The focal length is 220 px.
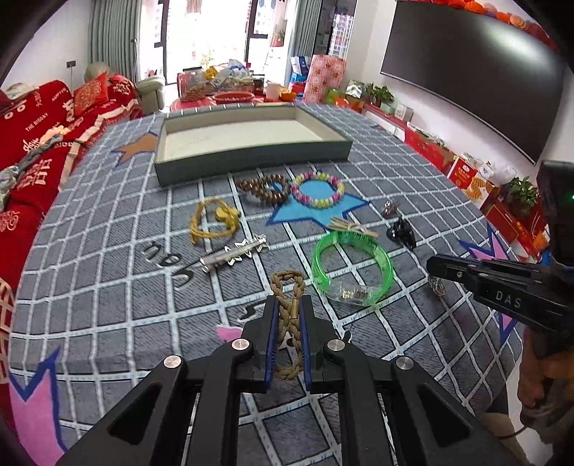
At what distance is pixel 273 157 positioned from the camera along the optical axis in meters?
0.28

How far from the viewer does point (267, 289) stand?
0.17 m

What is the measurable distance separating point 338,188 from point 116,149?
0.43 m

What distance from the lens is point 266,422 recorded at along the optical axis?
0.10m

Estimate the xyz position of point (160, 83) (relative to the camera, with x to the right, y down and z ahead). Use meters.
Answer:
(-1.401, -1.755, 1.604)

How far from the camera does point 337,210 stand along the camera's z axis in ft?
0.80

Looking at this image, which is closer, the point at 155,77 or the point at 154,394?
the point at 154,394

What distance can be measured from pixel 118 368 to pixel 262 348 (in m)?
0.13

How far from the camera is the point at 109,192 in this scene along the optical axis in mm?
224

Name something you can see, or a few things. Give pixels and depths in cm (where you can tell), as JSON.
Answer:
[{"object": "silver hair clip", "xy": [232, 252], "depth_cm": 18.1}, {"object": "silver chain", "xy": [436, 287]}, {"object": "green bangle", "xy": [352, 268]}, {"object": "tan braided cord bracelet", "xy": [287, 315]}, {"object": "red sofa", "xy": [43, 136]}, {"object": "empty grey-green tray", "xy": [251, 157], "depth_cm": 26.5}]

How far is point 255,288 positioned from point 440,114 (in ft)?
7.40

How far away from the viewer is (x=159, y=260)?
0.563ft

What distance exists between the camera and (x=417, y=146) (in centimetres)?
138.7

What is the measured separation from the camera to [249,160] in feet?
0.88

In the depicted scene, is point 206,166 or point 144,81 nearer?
point 206,166

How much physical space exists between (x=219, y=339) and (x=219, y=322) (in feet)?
0.05

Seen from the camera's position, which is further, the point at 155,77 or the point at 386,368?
the point at 155,77

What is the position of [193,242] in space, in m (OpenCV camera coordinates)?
(-0.088, -0.003, 0.189)
